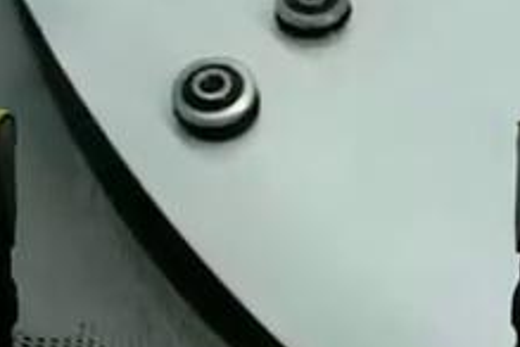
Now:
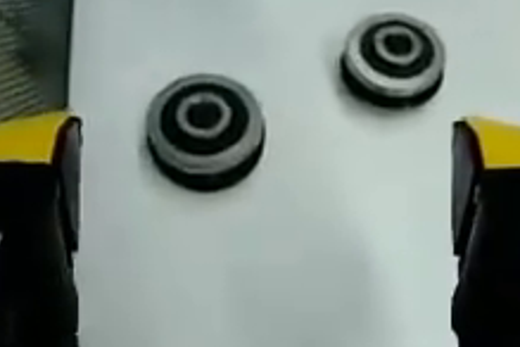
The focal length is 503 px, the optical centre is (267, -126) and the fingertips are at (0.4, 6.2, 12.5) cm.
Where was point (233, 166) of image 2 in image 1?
[244, 113]
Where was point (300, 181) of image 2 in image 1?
[288, 109]
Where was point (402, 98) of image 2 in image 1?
[327, 26]
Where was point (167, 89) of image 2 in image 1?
[180, 76]
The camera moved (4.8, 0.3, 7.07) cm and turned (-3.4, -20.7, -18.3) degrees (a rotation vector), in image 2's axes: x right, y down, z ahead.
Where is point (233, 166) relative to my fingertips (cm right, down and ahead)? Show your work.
In image 1: (244, 113)
Lens distortion: large, but it mostly cancels out here
With the camera's turn undone = (244, 113) rotated by (3.4, 20.7, 18.3) degrees = (355, 92)
Shift in x = 355 - 233 = 122 px
Pixels from centre = 355 - 267 = 88 px
Depth = (focal length · move right - pixels from centre · move ahead) / shift = (503 · 4.8 - 88 · 7.07) / 122 = (2414.4 - 622.16) / 122 = 1792.24 / 122 = 14.7 cm
Right of the camera ≈ -1.1 cm
Down from the camera ≈ 9.7 cm
From the fingertips = (right, down, depth) - fingertips = (-1.1, 9.7, 14.7) - (0.4, 6.2, 12.5) = (-1.5, 3.5, 2.2) cm
If I closed now, would that point be between the fingertips? no
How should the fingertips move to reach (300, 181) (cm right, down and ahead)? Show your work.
In image 1: (288, 109)
Lens distortion: too large to triangulate
Estimated depth ≈ 15.7 cm
Right of the camera ≈ 1.2 cm
Down from the camera ≈ 11.1 cm
From the fingertips = (right, down, depth) - fingertips = (1.2, 11.1, 15.7) - (0.4, 6.2, 12.5) = (0.8, 4.9, 3.2) cm
If I closed now, would that point be between the fingertips? no
